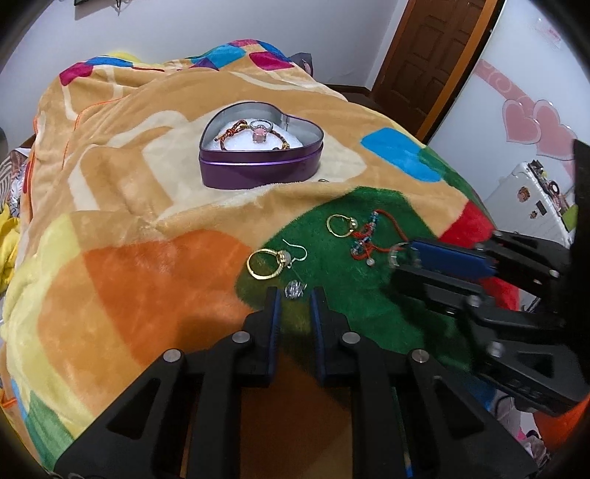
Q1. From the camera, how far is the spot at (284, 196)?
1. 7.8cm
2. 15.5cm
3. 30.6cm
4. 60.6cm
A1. 2.

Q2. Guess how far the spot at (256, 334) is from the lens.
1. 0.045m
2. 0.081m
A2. 2.

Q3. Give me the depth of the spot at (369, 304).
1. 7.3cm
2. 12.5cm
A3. 2.

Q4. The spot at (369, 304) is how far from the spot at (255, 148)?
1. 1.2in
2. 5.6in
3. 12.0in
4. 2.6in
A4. 2.

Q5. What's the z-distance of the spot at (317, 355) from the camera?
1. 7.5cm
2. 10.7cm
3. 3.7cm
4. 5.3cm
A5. 1.

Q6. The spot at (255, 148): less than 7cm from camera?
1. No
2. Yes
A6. 1.

